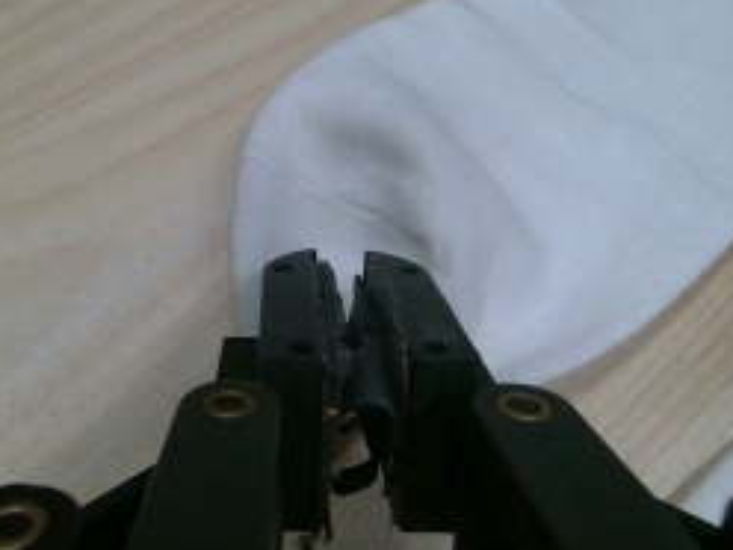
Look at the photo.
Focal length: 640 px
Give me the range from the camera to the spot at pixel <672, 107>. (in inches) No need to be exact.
6 in
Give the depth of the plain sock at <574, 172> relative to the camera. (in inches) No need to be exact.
5 in
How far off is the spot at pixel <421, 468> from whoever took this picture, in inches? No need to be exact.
3 in
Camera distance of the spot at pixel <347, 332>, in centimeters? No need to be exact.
9 cm
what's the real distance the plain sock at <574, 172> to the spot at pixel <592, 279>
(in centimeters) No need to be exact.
2 cm
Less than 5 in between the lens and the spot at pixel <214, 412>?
yes
